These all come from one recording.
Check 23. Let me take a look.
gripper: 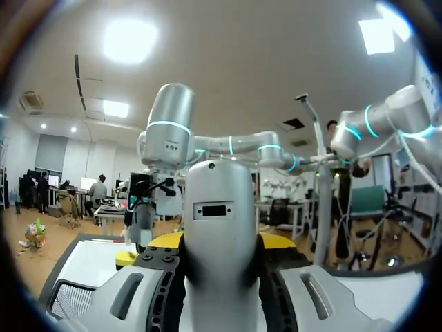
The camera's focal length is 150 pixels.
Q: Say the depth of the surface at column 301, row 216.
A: The camera is 3.1 metres from the surface at column 301, row 216.
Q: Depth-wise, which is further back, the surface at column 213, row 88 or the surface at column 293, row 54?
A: The more distant is the surface at column 213, row 88.
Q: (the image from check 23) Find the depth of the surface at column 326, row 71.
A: The surface at column 326, row 71 sits about 1.3 metres away.
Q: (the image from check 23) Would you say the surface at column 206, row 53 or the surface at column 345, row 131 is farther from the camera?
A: That would be the surface at column 206, row 53.
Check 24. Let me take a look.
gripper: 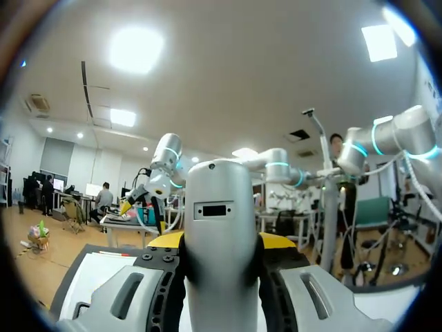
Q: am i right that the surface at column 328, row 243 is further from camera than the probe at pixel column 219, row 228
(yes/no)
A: Yes
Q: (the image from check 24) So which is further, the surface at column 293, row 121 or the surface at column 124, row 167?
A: Probably the surface at column 124, row 167.
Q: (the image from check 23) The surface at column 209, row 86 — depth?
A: About 2.1 metres.
